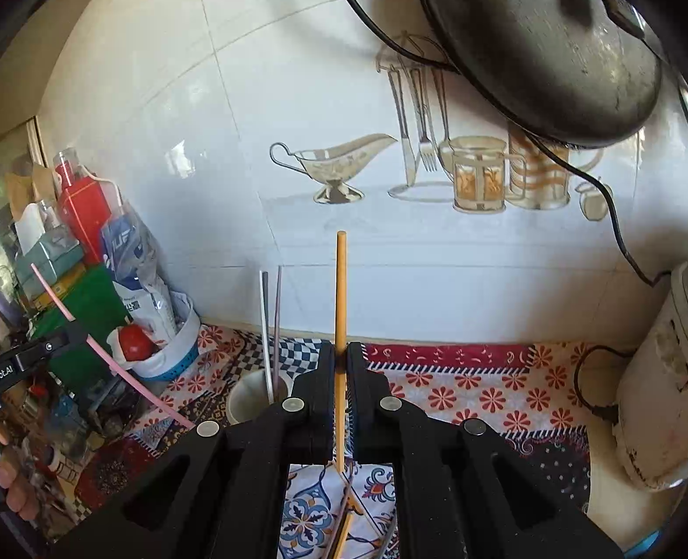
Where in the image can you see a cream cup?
(249,396)

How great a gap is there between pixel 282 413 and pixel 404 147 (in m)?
0.23

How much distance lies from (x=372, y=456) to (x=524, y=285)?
0.29 meters

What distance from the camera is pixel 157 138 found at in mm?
283

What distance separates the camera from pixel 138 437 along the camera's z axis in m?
0.33

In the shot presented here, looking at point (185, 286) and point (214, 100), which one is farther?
point (185, 286)

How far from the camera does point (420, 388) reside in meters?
0.35

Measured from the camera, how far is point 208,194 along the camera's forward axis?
323mm

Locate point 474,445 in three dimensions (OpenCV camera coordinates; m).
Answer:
(0.035, 0.043, 0.056)

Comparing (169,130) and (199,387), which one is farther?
(199,387)

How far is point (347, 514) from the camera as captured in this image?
0.22m

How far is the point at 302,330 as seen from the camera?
434mm

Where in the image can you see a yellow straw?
[340,284]

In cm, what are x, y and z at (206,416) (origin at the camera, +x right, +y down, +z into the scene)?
(-22.6, 22.7, 36.6)

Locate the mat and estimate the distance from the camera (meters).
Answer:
(475, 389), 0.325 meters

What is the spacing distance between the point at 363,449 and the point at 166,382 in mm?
516

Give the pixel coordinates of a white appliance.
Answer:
(655, 389)

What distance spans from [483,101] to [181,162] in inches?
14.43

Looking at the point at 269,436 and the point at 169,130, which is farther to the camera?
the point at 169,130

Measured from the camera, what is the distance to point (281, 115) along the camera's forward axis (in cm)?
23.4

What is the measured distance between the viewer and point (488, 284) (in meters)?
0.28

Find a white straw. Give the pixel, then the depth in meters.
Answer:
[264,336], 0.302 meters
